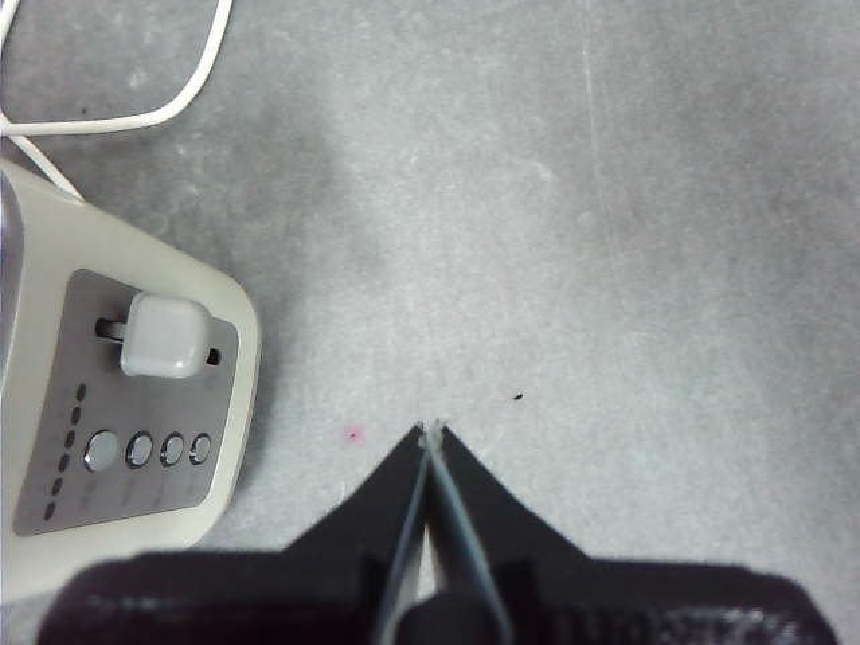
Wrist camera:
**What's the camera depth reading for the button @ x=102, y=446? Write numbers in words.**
twenty-one centimetres

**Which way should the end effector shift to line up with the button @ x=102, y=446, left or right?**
left

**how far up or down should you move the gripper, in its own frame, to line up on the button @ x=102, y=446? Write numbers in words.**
four centimetres down

